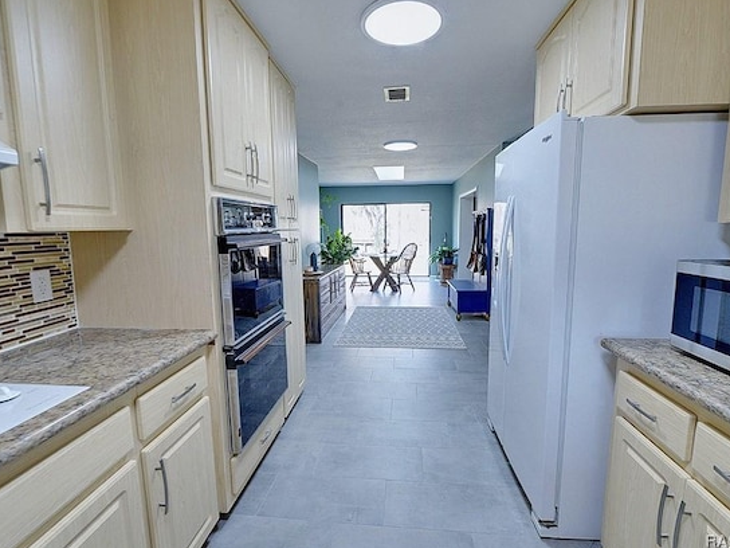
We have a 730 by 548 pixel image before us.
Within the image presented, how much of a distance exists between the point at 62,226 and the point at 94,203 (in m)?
0.17

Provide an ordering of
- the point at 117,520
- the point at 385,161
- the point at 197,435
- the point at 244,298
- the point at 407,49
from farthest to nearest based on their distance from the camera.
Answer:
the point at 385,161 → the point at 407,49 → the point at 244,298 → the point at 197,435 → the point at 117,520

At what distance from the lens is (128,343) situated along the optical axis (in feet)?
4.57

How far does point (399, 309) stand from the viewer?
18.5 ft

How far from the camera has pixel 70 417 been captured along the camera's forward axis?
0.87m

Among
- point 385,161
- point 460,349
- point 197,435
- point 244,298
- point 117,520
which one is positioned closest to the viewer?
point 117,520

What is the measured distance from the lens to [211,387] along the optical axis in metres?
1.57

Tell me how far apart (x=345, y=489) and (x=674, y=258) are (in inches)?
69.0

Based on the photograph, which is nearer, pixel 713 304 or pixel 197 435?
pixel 713 304

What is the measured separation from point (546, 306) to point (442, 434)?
124 cm

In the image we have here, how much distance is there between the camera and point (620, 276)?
1377 mm

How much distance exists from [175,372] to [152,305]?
0.37 meters

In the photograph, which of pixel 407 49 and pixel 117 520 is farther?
pixel 407 49

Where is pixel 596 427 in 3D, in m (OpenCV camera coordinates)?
(0.93, 0.61, 1.46)

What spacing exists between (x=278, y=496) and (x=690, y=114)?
7.68ft

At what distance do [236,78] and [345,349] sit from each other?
278 centimetres

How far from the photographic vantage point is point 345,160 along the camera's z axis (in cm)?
545

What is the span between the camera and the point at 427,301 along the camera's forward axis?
20.5ft

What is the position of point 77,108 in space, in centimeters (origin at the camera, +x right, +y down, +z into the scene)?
(-95, -55, 124)

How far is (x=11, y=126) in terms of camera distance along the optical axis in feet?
3.37

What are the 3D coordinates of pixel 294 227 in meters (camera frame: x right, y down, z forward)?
(-0.50, -0.33, 2.64)

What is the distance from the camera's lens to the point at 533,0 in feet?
5.25

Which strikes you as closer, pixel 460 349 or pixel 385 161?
pixel 460 349
